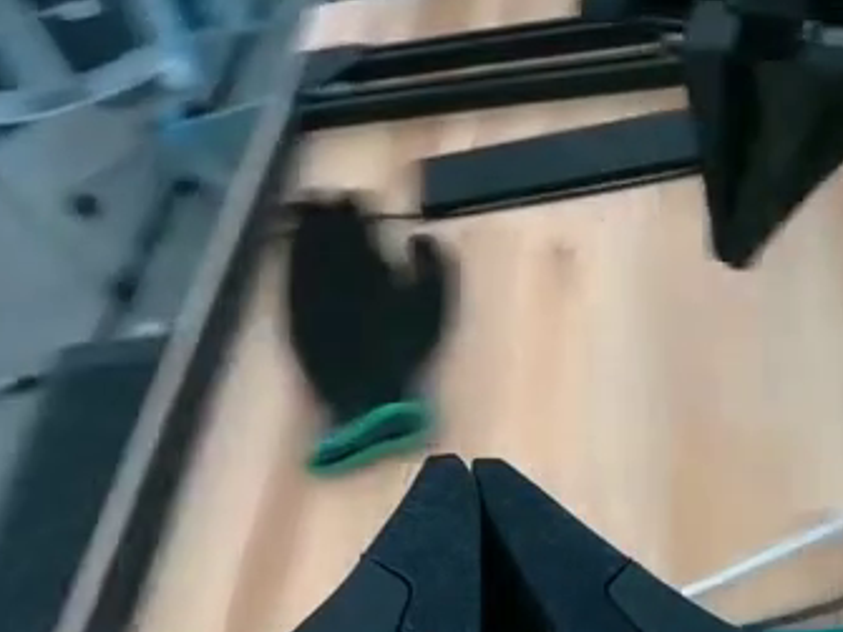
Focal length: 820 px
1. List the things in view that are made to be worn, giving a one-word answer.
Glove
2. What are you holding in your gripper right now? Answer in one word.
Nothing
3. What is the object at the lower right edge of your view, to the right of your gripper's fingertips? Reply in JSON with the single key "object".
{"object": "thin white rod"}
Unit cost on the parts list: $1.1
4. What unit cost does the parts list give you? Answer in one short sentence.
The unit cost is $1.1.
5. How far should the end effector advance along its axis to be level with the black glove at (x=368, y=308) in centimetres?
roughly 38.8 cm
